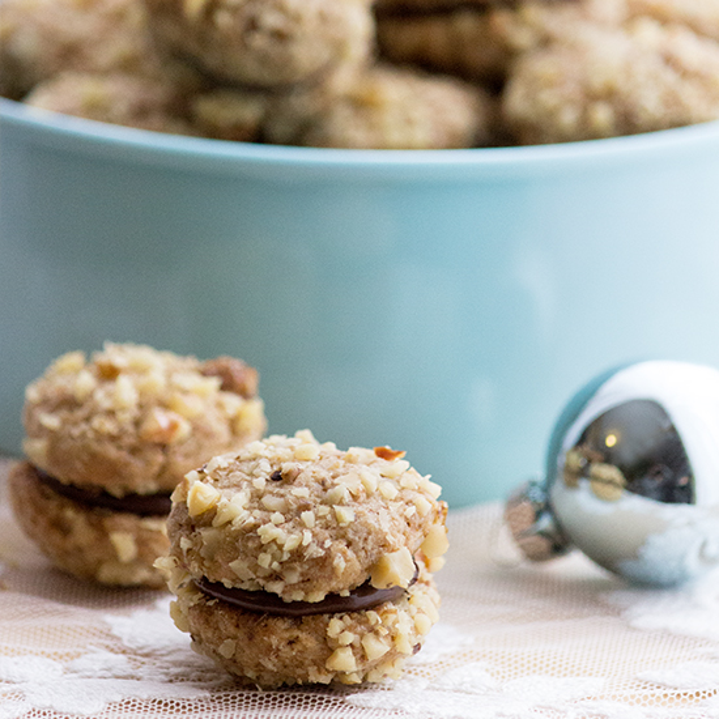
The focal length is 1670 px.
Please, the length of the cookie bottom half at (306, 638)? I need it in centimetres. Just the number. 3.4
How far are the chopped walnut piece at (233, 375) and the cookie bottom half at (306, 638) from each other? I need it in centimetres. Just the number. 6.5
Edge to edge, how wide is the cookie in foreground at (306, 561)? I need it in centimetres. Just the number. 3.8
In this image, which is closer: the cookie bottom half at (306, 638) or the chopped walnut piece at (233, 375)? cookie bottom half
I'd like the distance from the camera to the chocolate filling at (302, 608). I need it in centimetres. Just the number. 23.0
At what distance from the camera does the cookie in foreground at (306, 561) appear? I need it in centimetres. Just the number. 22.5
